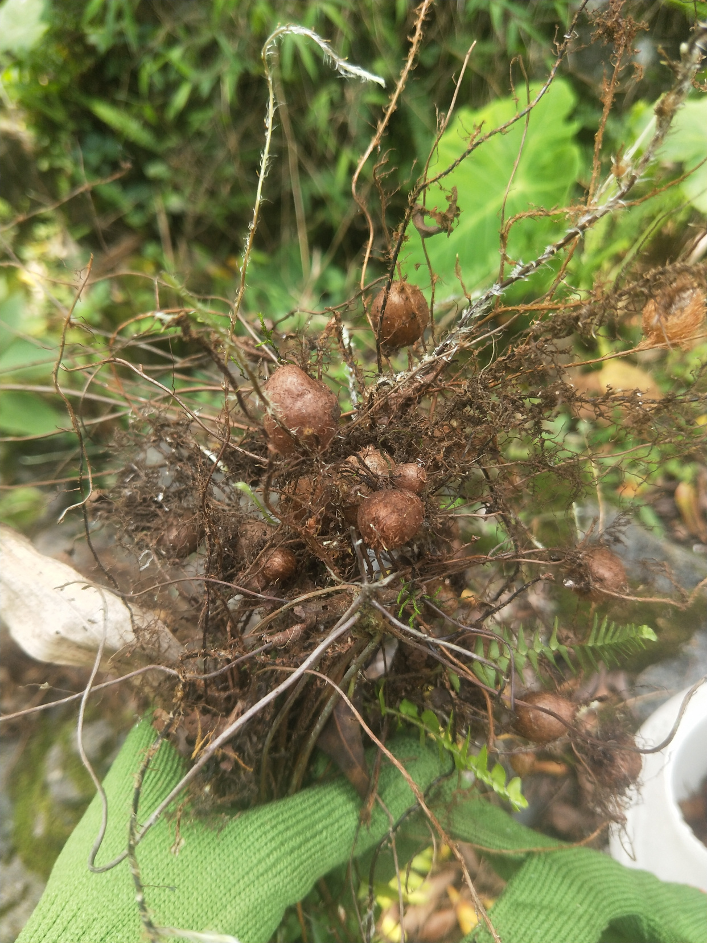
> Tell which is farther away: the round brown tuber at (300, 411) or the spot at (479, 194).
The spot at (479, 194).
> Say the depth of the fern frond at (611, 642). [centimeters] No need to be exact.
21cm.
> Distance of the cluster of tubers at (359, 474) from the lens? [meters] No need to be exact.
0.17m.
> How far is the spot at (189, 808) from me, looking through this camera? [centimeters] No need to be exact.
20cm.
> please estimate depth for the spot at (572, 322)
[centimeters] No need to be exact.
18cm.
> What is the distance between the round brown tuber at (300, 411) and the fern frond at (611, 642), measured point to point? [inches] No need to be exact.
5in.
